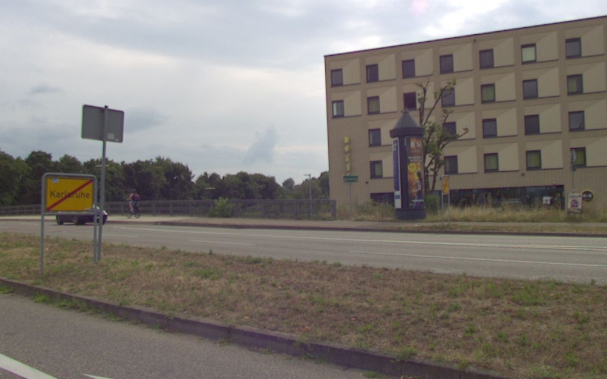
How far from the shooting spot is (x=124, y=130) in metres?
10.9

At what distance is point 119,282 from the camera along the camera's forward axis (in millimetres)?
8778

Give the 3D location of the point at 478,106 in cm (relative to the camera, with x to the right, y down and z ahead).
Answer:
(1413, -654, 4826)

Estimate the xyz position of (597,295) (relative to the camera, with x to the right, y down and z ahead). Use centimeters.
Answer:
(303, 106, 620)

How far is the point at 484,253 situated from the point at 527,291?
21.9 ft

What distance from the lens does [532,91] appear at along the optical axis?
47389 millimetres

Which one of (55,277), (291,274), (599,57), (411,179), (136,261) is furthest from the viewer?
(599,57)

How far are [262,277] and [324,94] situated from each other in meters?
45.2

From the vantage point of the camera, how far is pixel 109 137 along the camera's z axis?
1066cm

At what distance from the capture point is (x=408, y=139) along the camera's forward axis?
28.5 m

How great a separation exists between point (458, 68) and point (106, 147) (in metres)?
42.7

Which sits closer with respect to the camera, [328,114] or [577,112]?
[577,112]

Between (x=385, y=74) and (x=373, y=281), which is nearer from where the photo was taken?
(x=373, y=281)

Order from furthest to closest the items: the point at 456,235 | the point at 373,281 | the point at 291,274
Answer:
the point at 456,235
the point at 291,274
the point at 373,281

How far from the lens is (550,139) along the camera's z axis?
46.5 metres

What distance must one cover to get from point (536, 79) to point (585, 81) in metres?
3.43

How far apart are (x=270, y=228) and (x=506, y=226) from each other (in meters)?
9.89

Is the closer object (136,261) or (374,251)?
(136,261)

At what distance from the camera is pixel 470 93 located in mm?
48518

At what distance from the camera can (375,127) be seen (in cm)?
5104

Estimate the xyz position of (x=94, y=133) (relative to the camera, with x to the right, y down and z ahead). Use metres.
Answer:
(-3.83, -1.00, 10.40)

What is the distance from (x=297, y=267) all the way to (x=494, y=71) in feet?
142

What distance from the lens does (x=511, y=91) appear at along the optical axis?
47476 mm
